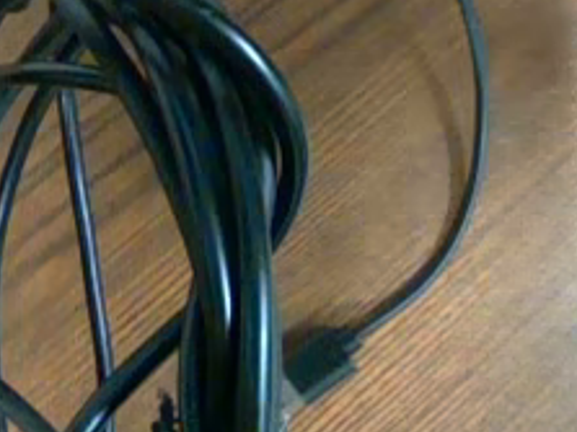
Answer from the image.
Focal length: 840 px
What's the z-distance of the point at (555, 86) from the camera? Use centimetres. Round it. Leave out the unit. 25
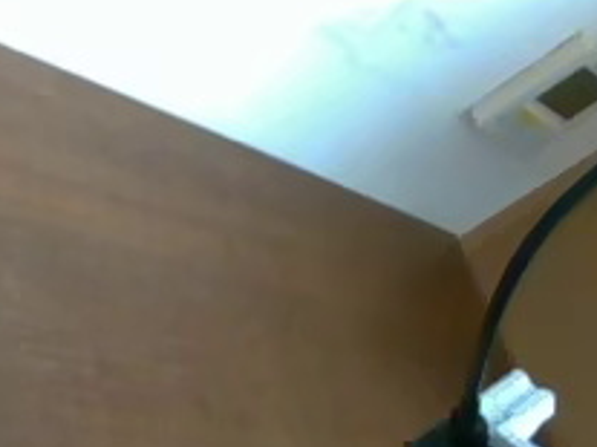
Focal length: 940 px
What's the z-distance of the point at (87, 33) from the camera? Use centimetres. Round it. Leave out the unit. 66
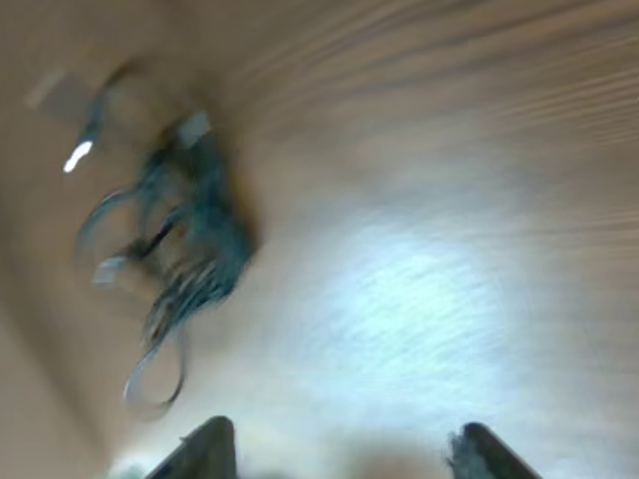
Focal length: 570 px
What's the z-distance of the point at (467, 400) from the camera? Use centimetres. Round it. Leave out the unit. 30
